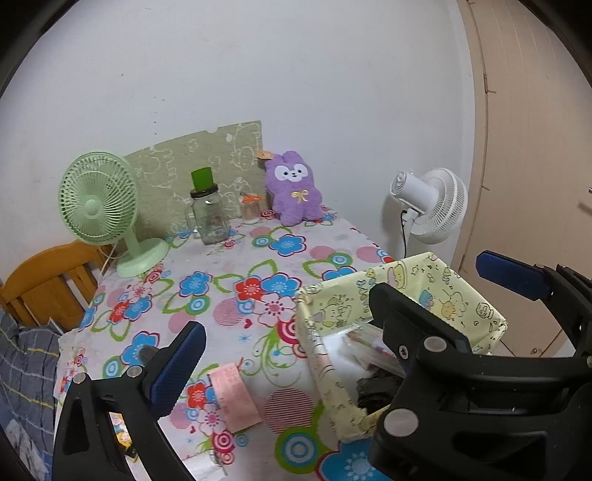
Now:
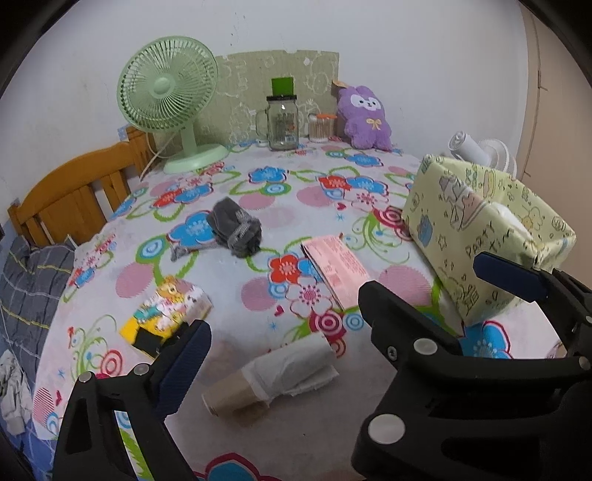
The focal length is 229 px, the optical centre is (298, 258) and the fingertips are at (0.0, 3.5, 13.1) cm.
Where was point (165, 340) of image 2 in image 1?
[127, 448]
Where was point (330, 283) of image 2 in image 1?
[224, 412]
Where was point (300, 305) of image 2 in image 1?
[205, 426]
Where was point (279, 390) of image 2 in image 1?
out of view
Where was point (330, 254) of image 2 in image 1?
[225, 385]
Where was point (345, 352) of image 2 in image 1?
[233, 461]
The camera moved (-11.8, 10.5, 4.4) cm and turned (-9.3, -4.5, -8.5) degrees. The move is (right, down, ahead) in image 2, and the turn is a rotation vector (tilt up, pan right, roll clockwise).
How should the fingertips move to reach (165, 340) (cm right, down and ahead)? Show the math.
In image 1: (127, 448)
Lens distortion: too large to triangulate
Estimated depth ≈ 13.7 cm
Right of the camera ≈ -9.7 cm
Down from the camera ≈ 5.9 cm
Offset = (right, down, depth) - fingertips = (-9.7, 5.9, 13.7) - (0.0, 3.5, 13.1) = (-9.7, 2.4, 0.6) cm
Is that point where the fingertips would close? no
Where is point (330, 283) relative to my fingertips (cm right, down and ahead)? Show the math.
In image 1: (224, 412)
Lens distortion: too large to triangulate
Estimated depth ≈ 19.3 cm
Right of the camera = (x - centre x) · depth / focal length = (330 - 298) · 19.3 / 229 = 2.7 cm
Down from the camera = (y - centre y) · depth / focal length = (283 - 258) · 19.3 / 229 = 2.1 cm
Offset = (right, down, depth) - fingertips = (2.7, 2.1, 19.3) - (0.0, 3.5, 13.1) = (2.7, -1.4, 6.2) cm
Is that point where the fingertips would close? no
